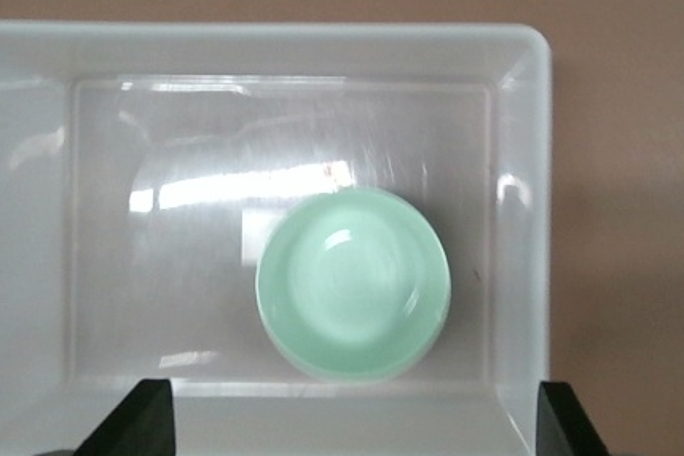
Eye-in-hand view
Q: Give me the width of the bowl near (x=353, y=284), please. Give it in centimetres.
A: 12.5
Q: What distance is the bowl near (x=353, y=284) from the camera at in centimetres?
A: 42.9
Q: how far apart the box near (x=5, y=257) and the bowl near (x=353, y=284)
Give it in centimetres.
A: 21.5
